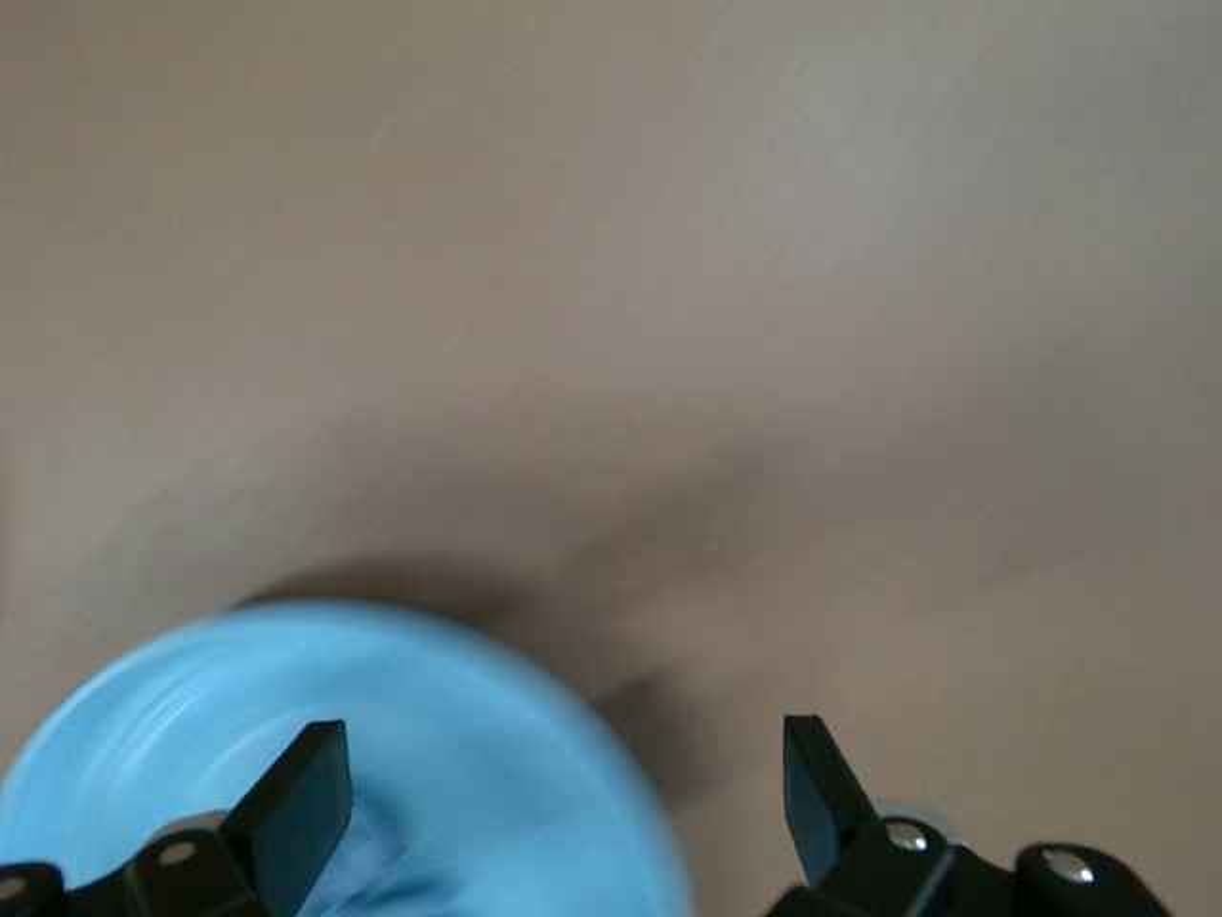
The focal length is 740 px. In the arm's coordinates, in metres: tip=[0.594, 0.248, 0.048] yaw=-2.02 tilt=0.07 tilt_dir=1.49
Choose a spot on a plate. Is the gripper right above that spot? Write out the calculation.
Plate: at (421, 746)
Where the gripper would land: (588, 637)
Gap right in the image ≈ -0.049 m
Gap up in the image ≈ -0.029 m
Image right, in the arm's axes = (cos(yaw), sin(yaw)) = (cos(-2.02), sin(-2.02)) = (-0.434, -0.901)
Image up, in the arm's axes = (-sin(yaw), cos(yaw)) = (0.901, -0.434)
Move = gap right × image right + gap up × image up = -0.049 × (-0.434, -0.901) + (-0.029) × (0.901, -0.434) = (-0.005, 0.057) m
New position = tip + move = (0.594, 0.248) + (-0.005, 0.057) = (0.589, 0.305) m
Distance to move = √((-0.005)² + 0.057²) = 0.057 m
Lined up (within 0.02 m)? 0.057 ≥ 0.02, so no
